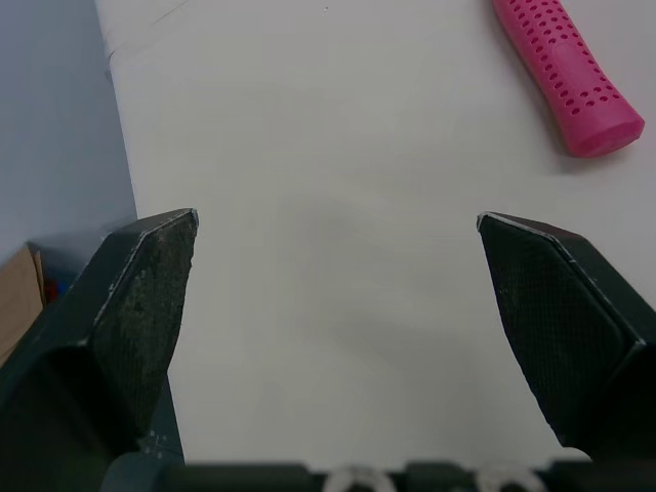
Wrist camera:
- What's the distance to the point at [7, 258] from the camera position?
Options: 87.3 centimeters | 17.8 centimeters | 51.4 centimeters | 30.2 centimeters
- 87.3 centimeters
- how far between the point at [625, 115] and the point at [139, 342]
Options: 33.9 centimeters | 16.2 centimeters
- 16.2 centimeters
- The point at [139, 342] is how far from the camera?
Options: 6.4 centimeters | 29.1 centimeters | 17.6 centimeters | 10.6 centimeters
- 6.4 centimeters
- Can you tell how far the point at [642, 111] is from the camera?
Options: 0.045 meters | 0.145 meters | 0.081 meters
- 0.145 meters
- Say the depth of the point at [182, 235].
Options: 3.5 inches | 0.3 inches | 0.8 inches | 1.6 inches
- 3.5 inches
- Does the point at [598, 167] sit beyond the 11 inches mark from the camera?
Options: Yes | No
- No
